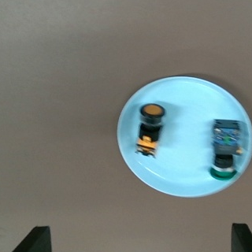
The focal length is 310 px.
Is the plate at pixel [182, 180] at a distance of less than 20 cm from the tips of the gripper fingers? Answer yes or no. no
